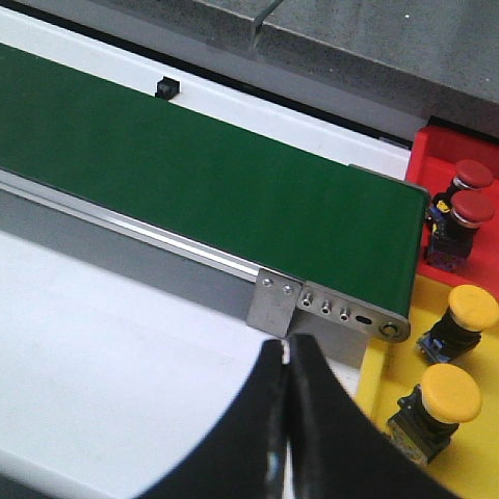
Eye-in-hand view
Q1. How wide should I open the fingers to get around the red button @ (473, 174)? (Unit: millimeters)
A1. Approx. 36 millimeters.

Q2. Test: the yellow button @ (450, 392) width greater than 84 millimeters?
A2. No.

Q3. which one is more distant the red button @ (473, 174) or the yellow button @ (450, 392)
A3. The red button.

